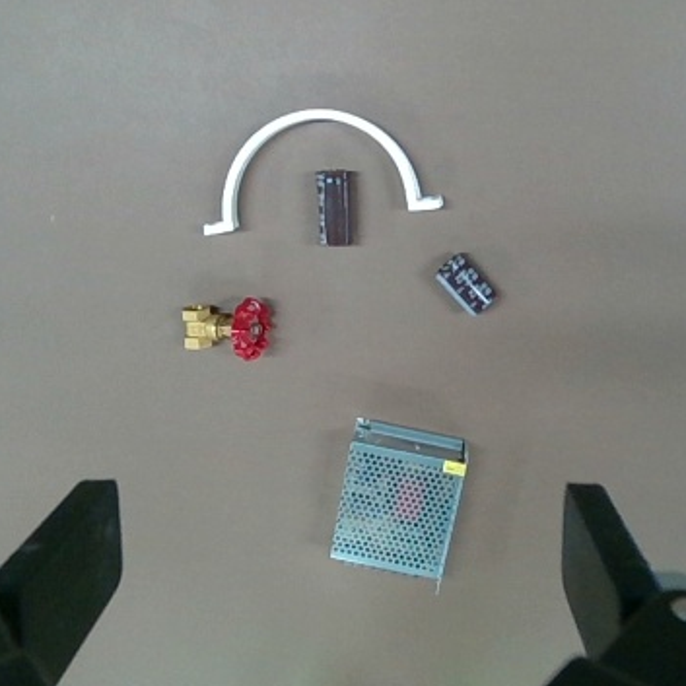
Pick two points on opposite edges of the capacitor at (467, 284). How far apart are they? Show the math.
Real size ~ 5.3 cm
Endpoints: (445, 262), (490, 307)
Size in the image = sqrt((490 - 445)**2 + (307 - 262)**2) = 64 px
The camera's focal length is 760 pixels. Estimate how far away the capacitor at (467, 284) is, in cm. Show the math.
Distance from the camera = focal length * real size / size in the image = 760 * 5.3 / 64 = 62.9 cm
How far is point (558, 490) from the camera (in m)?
0.667
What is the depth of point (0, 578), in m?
0.117
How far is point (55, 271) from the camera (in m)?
0.667
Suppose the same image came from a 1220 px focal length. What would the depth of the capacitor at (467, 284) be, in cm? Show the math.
Distance from the camera = focal length * real size / size in the image = 1220 * 5.3 / 64 = 101.0 cm
